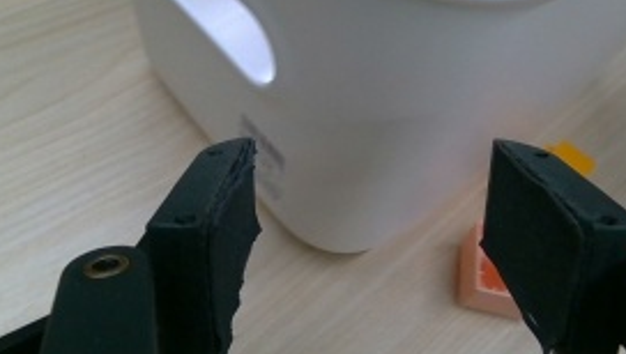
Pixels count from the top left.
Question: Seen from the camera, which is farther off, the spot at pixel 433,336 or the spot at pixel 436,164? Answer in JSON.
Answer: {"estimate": "spot at pixel 433,336"}

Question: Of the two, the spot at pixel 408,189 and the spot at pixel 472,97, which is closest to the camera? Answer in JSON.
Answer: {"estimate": "spot at pixel 472,97"}

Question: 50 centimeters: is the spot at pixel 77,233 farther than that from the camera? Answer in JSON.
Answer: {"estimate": false}

